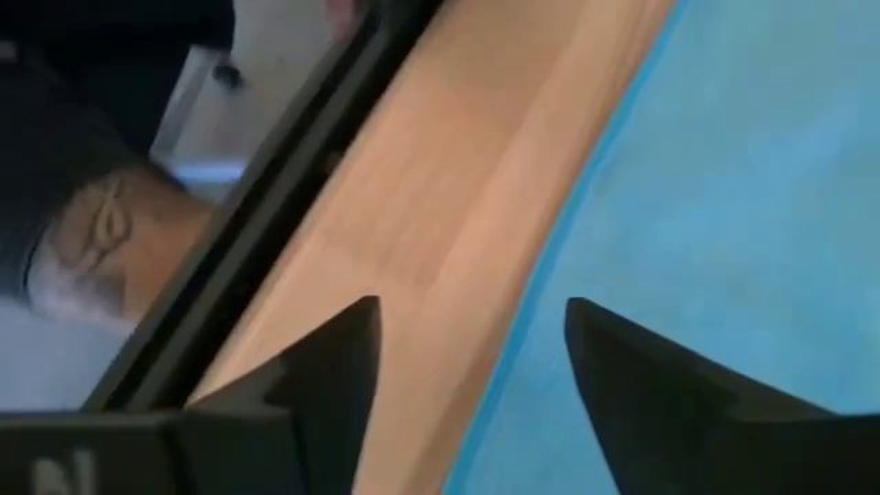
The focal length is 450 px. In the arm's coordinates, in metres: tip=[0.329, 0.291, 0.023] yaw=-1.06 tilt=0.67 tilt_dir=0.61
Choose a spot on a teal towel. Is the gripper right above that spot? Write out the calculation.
Teal towel: pixel (717, 235)
Going straight down, the gripper lands at: (480, 337)
Offset right in the image ≈ 0.075 m
Offset up in the image ≈ 0.031 m
Image right, in the arm's axes = (cos(yaw), sin(yaw)) = (cos(-1.06), sin(-1.06)) = (0.489, -0.872)
Image up, in the arm's axes = (-sin(yaw), cos(yaw)) = (0.872, 0.489)
Move = offset right · image right + offset up · image up = 0.075 · (0.489, -0.872) + 0.031 · (0.872, 0.489) = (0.064, -0.050) m
New position = tip + move = (0.329, 0.291) + (0.064, -0.050) = (0.393, 0.241) m
Distance to move = √(0.064² + (-0.050)²) = 0.081 m
Lined up (within 0.02 m)? 0.081 ≥ 0.02, so no
